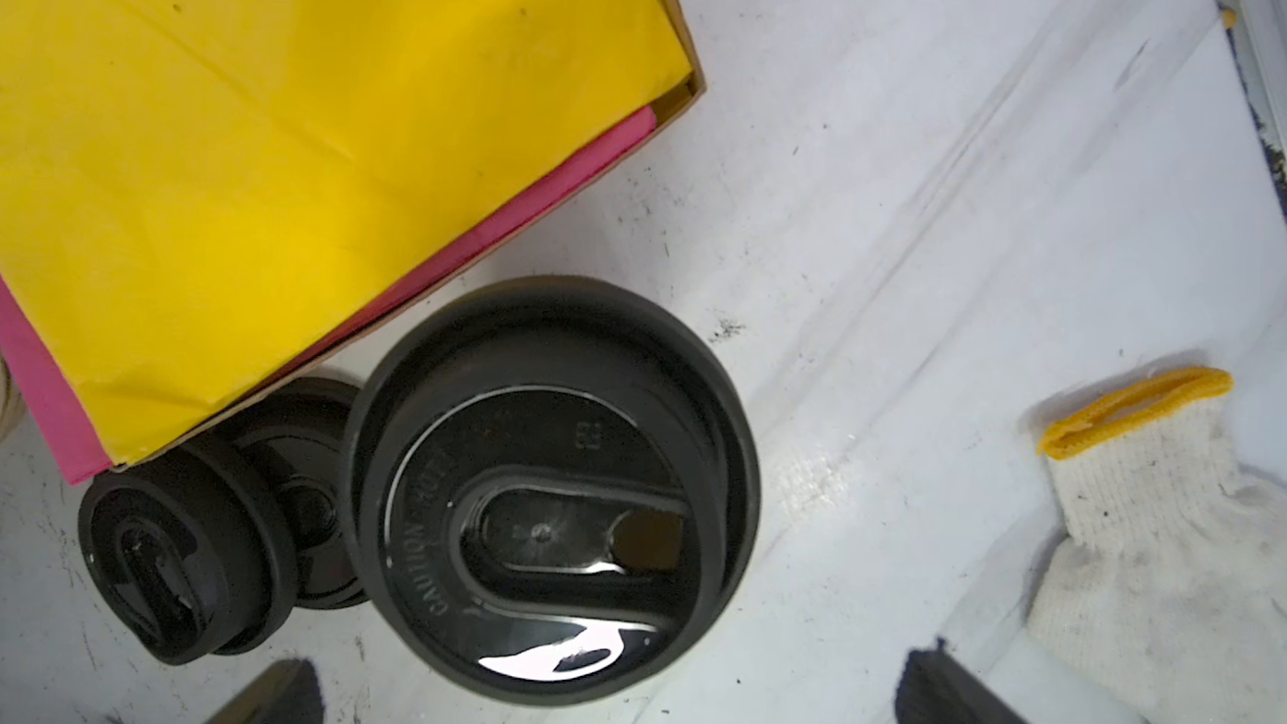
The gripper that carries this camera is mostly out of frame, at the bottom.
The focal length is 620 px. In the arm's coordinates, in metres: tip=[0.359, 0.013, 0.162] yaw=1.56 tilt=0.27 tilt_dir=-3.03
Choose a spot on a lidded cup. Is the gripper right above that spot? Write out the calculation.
Lidded cup: at (552, 494)
Where the gripper would land: (613, 580)
Error right in the image ≈ -0.012 m
Error up in the image ≈ 0.017 m
Image right, in the arm's axes = (cos(yaw), sin(yaw)) = (cos(1.56), sin(1.56)) = (0.011, 1.000)
Image up, in the arm's axes = (-sin(yaw), cos(yaw)) = (-1.000, 0.011)
Move = error right · image right + error up · image up = -0.012 · (0.011, 1.000) + 0.017 · (-1.000, 0.011) = (-0.017, -0.012) m
Goal = tip + move = (0.359, 0.013) + (-0.017, -0.012) = (0.342, 0.001) m
Length of the move = √((-0.017)² + (-0.012)²) = 0.021 m
Lined up (within 0.02 m)? 0.021 ≥ 0.02, so no
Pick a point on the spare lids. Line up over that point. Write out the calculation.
Spare lids: at (211, 554)
Where the gripper would land: (613, 580)
Error right in the image ≈ -0.139 m
Error up in the image ≈ -0.041 m (measured parallel to the ground, though from here the point appears above the landing spot)
Image right, in the arm's axes = (cos(yaw), sin(yaw)) = (cos(1.56), sin(1.56)) = (0.011, 1.000)
Image up, in the arm's axes = (-sin(yaw), cos(yaw)) = (-1.000, 0.011)
Move = error right · image right + error up · image up = -0.139 · (0.011, 1.000) + (-0.041) · (-1.000, 0.011) = (0.039, -0.139) m
Goal = tip + move = (0.359, 0.013) + (0.039, -0.139) = (0.398, -0.126) m
Length of the move = √(0.039² + (-0.139)²) = 0.144 m
Lined up before moving (within 0.02 m)? 0.144 ≥ 0.02, so no
